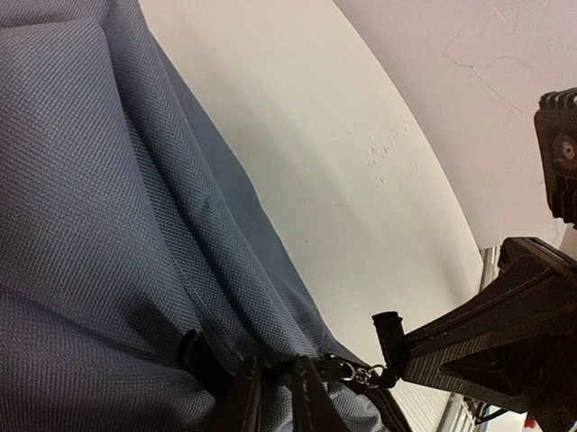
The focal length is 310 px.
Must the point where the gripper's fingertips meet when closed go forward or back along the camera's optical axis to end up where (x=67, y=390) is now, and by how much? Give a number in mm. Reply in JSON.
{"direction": "back", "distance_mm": 20}

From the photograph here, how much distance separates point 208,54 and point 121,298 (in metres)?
0.183

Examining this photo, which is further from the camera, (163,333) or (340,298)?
(340,298)

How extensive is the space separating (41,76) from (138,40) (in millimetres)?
51

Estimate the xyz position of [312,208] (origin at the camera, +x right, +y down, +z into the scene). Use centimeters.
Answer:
(2.3, -0.2, 22.5)

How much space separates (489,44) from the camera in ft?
0.995

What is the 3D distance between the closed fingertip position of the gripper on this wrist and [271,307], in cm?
2.9

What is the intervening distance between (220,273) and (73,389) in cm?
7.4

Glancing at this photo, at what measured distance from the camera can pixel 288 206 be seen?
0.211 meters

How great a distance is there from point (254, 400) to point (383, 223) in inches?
9.31

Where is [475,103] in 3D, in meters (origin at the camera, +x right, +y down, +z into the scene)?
(0.277, -0.153, 0.358)

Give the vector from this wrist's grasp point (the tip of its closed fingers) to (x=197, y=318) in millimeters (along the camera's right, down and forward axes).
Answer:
(-34, -8, 23)

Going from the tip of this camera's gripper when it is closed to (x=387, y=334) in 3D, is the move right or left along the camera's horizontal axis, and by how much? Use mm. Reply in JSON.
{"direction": "right", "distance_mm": 40}

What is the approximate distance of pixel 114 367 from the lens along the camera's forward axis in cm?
9.0

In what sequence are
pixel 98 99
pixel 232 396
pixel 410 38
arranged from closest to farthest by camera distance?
pixel 232 396
pixel 98 99
pixel 410 38

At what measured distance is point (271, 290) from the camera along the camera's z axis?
0.128 meters

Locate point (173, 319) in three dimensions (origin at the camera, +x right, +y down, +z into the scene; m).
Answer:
(-0.041, 0.041, 0.106)

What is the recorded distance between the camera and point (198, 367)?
103 mm

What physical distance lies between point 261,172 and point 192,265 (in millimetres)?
100

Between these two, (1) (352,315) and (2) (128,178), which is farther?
(1) (352,315)

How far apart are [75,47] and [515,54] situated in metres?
0.461

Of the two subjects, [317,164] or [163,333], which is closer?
[163,333]

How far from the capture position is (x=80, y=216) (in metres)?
0.086

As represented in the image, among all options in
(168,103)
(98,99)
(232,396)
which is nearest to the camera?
(232,396)

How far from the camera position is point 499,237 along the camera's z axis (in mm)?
436

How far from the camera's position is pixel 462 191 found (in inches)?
17.15

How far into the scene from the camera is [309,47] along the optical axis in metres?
0.286
